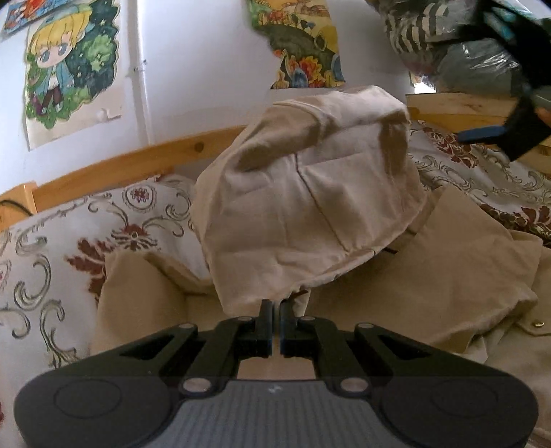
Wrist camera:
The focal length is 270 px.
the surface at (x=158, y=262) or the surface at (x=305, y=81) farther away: The surface at (x=305, y=81).
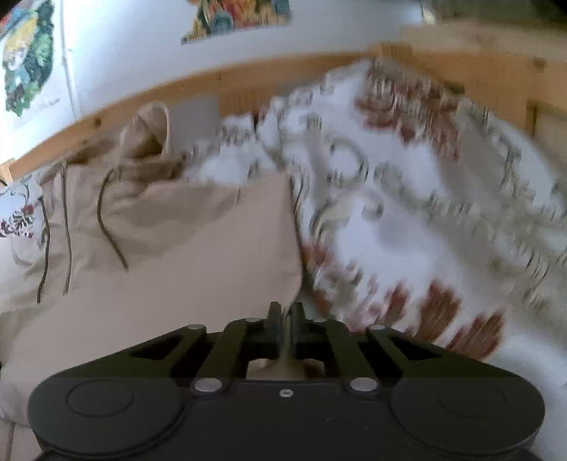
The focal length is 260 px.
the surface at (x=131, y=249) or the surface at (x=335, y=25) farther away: The surface at (x=335, y=25).
